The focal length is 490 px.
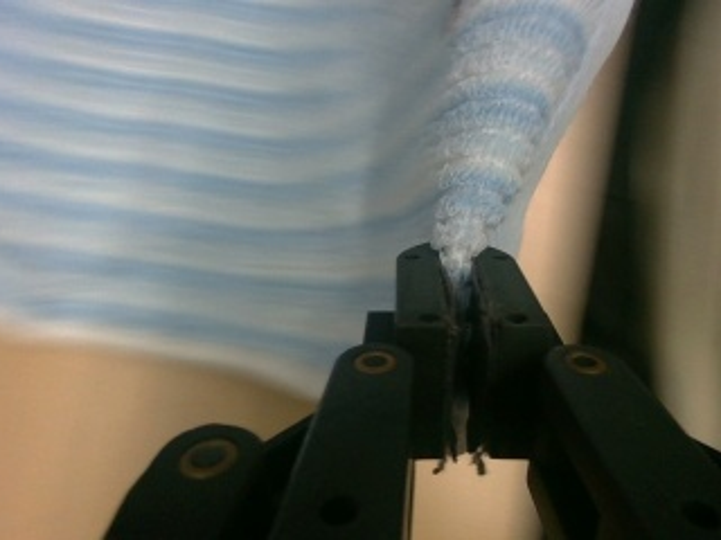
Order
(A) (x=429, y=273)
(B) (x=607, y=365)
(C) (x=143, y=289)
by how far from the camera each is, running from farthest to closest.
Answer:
(C) (x=143, y=289)
(A) (x=429, y=273)
(B) (x=607, y=365)

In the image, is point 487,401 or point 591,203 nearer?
point 487,401

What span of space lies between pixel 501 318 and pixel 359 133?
0.147 m

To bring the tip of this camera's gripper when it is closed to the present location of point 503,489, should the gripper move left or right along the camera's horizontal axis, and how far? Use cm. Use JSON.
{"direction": "right", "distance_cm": 3.9}

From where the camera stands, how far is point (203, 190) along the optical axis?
20.6 cm

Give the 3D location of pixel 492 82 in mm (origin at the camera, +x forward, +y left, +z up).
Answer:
(122, -34, 48)

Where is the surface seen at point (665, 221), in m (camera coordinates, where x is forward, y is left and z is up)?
(0.206, -0.136, 0.022)

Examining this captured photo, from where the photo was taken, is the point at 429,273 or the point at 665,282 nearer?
the point at 429,273

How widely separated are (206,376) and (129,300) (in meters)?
0.043

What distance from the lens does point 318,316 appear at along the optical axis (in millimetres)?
202

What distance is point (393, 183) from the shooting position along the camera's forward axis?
20.7 cm

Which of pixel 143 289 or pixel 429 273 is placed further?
pixel 143 289

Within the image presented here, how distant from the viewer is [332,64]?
21.0 centimetres

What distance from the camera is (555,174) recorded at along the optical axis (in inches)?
8.12

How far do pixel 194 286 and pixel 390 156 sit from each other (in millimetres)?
96

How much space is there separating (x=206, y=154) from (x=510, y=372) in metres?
0.169

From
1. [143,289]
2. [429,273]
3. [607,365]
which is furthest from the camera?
[143,289]

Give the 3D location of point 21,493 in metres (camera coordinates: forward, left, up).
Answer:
(0.196, 0.128, -0.085)

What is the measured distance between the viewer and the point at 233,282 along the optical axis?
20.3 centimetres

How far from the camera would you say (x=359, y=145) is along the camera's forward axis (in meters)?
0.208

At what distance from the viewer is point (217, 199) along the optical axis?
206mm

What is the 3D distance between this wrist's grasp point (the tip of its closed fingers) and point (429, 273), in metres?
0.018

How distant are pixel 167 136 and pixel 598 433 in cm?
20.0

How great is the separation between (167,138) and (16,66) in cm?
6.5

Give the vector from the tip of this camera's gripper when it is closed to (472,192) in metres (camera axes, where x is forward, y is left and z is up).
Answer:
(0.001, -0.006, 0.026)

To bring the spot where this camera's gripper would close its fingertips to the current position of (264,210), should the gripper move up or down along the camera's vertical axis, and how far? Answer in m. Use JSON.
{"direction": "up", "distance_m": 0.032}

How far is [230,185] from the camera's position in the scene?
0.206m
